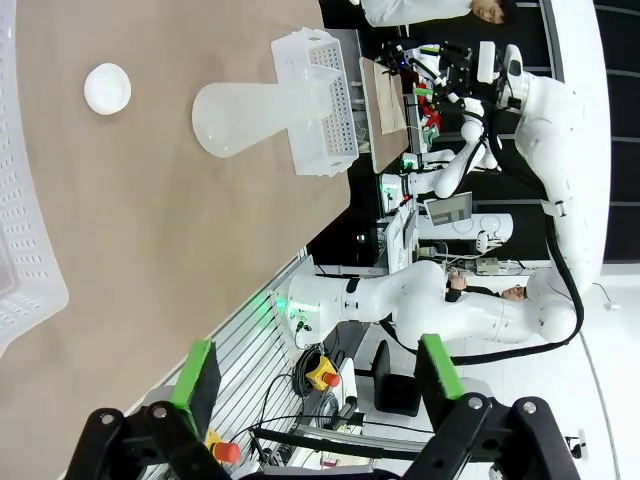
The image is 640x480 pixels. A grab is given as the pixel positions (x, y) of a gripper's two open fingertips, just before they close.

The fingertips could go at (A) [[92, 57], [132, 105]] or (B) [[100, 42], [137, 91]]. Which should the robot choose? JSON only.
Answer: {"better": "A", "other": "slips"}

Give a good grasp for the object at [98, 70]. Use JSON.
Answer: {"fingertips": [[92, 58], [120, 121]]}

